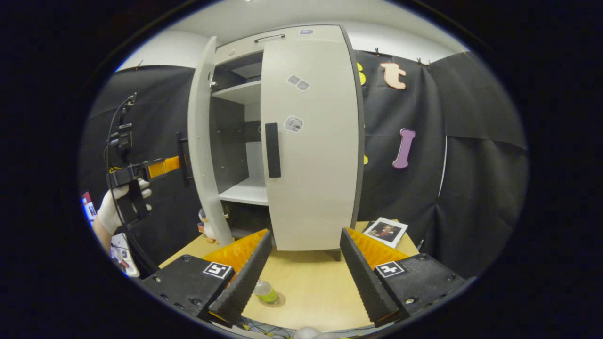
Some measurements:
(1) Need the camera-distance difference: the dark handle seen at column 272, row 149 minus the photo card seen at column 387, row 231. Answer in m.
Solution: -0.214 m
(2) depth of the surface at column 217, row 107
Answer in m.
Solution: 0.467 m
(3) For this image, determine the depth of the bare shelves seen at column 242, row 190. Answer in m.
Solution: 0.586 m
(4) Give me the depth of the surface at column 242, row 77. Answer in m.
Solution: 0.578 m
